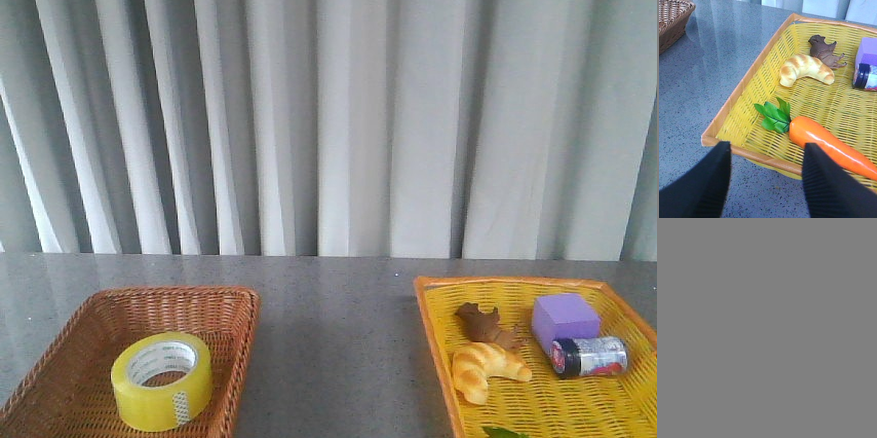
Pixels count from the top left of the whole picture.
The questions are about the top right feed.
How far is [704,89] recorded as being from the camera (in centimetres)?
43.0

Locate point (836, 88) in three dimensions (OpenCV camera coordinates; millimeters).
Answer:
(131, -39, 427)

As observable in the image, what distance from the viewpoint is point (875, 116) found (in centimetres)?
38.3

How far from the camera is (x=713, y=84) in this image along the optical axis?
0.44m

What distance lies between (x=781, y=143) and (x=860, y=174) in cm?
11.1

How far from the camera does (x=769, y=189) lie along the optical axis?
0.980 ft

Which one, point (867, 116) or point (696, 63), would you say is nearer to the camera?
point (867, 116)

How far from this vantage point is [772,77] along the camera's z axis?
1.337 feet

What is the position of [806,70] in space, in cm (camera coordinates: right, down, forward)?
(7.2, -7.3, 42.0)

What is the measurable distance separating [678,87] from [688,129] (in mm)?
109

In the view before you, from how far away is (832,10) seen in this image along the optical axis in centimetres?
64.1

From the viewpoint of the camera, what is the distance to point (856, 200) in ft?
0.22

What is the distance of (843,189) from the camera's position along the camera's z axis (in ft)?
0.24

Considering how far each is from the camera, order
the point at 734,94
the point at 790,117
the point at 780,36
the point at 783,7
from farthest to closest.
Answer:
the point at 783,7, the point at 780,36, the point at 790,117, the point at 734,94

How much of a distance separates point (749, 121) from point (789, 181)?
10.2cm

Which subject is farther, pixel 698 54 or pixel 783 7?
pixel 783 7

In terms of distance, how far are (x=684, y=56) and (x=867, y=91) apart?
1.269ft
